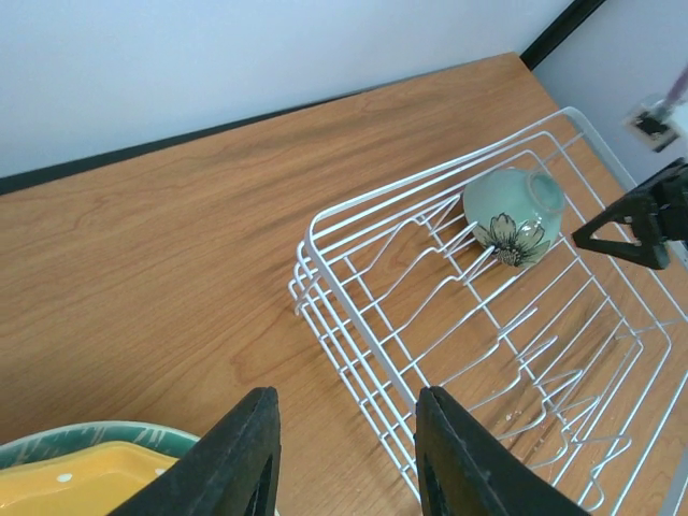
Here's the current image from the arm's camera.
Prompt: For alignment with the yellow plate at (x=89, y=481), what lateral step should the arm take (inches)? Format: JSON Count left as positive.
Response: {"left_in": 5.0}

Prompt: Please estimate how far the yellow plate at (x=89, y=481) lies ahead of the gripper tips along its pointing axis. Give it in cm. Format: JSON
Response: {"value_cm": 6.9}

